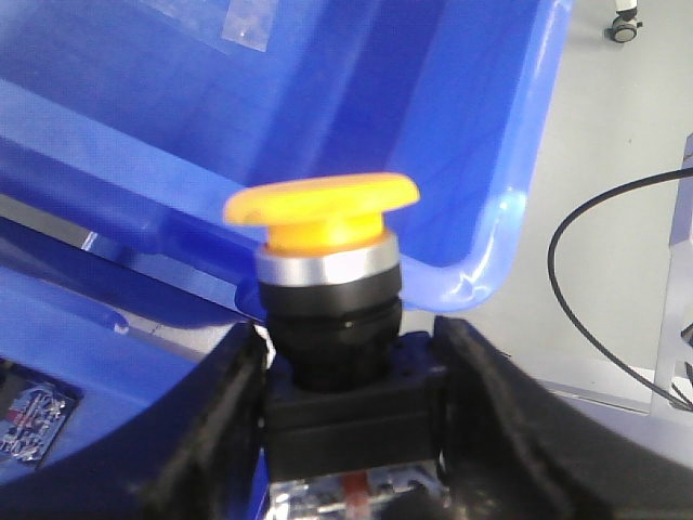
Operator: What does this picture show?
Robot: A black gripper holds a black object with a yellow mushroom-shaped top and a silver ring, above blue plastic bins and a pale floor with a black cable.
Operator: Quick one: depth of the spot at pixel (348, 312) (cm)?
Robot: roughly 9.9 centimetres
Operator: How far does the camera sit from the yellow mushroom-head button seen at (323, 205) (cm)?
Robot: roughly 9.2 centimetres
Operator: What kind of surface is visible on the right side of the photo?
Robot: A plain, light grey floor.
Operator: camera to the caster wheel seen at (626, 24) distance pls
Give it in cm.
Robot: roughly 148.7 centimetres
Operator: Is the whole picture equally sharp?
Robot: No, the gripper's fingers close to the camera look blurry, while the background is clearer.
